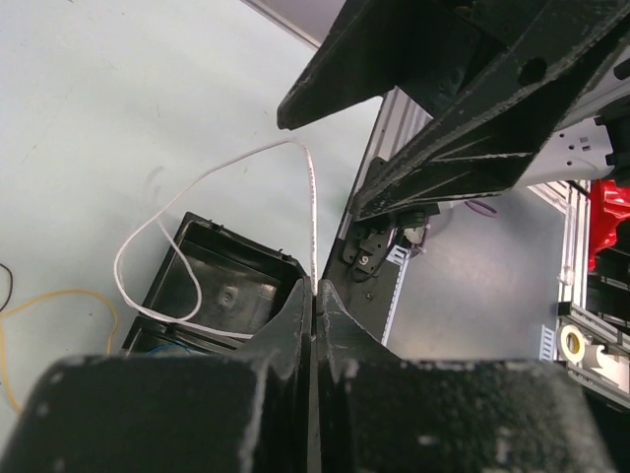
Input: For this image, determine the depth of pixel 77,422.
Output: 3.1 centimeters
Input: Give me the depth of pixel 607,167.
Output: 41.7 centimeters
Input: Under 90 centimeters from the camera, pixel 443,253? Answer yes or no.
Output: Yes
Input: Distance of pixel 538,20 relative to pixel 77,422?
Output: 15.7 centimeters
Input: Which sits further from the lens, pixel 595,227 or pixel 538,20?
Output: Pixel 595,227
Input: Is pixel 599,259 nearer than 130 centimeters to the camera or not? Answer yes or no.
Output: Yes
